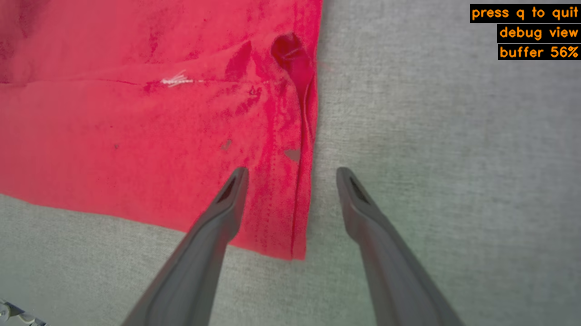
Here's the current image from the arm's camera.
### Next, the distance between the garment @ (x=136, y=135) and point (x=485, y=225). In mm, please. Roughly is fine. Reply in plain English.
The segment joining the garment @ (x=136, y=135) and point (x=485, y=225) has a length of 197mm.

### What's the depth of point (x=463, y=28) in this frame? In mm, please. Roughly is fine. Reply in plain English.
Along the camera's viewing axis, point (x=463, y=28) is 107mm out.

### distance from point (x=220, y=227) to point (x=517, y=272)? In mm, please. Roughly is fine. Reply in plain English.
Measured in 3D, the distance from point (x=220, y=227) to point (x=517, y=272) is 132mm.

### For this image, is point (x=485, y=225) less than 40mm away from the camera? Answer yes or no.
No.

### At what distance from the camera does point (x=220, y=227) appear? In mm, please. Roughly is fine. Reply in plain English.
The camera is separated from point (x=220, y=227) by 76mm.

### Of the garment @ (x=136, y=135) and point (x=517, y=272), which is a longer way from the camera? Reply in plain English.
Given the garment @ (x=136, y=135) and point (x=517, y=272), the farther one from the lens is the garment @ (x=136, y=135).

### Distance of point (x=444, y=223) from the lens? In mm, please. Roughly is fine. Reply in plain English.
The camera is separated from point (x=444, y=223) by 102mm.

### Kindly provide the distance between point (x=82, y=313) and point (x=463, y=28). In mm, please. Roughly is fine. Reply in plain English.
The distance from point (x=82, y=313) to point (x=463, y=28) is 302mm.

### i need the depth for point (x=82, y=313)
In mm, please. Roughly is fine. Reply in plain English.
The range from the camera to point (x=82, y=313) is 151mm.

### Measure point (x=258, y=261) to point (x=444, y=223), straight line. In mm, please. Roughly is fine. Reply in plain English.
As the crow flies, point (x=258, y=261) to point (x=444, y=223) is 95mm.

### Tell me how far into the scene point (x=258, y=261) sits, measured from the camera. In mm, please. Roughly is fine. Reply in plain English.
The range from the camera to point (x=258, y=261) is 120mm.

